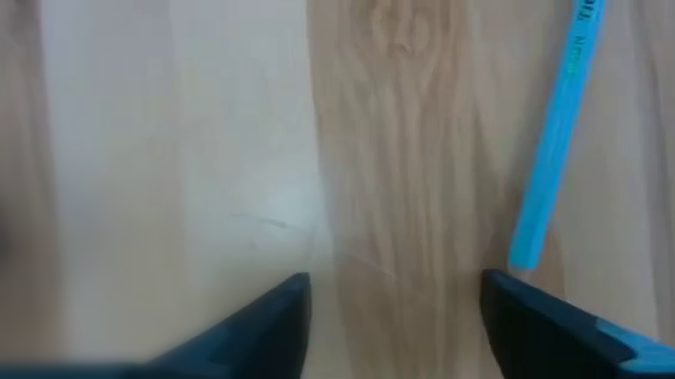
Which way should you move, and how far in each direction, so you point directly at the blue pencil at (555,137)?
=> right: 4.4 centimetres, up: 4.1 centimetres
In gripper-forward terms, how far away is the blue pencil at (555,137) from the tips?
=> 1.0 centimetres
